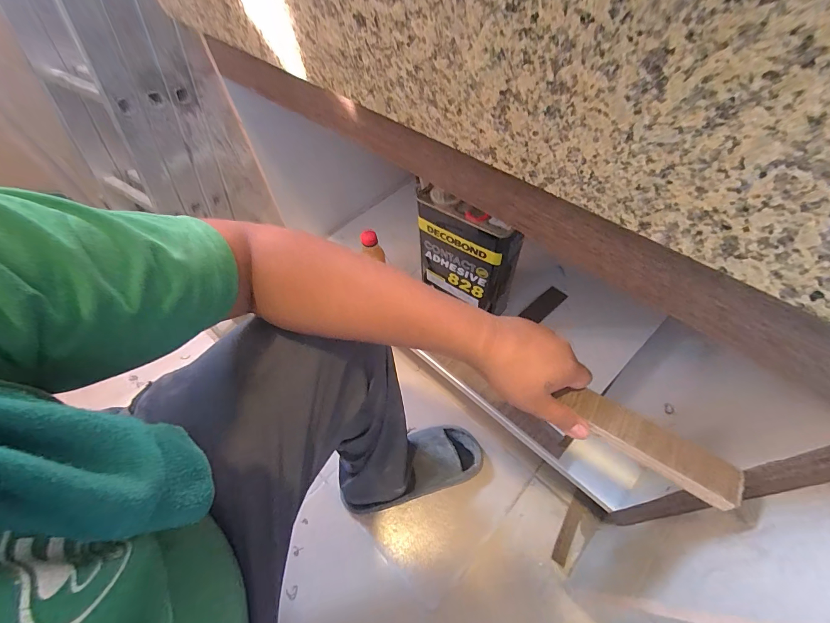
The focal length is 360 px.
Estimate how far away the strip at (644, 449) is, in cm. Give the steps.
Edge pixels: (556, 392), (743, 498)
Real size ≈ 20.2 cm
Size in the image = √((743 - 556)² + (498 - 392)²) = 215 px
Depth = focal length × real size / size in the image = 360 × 20.2 / 215 = 33.8 cm
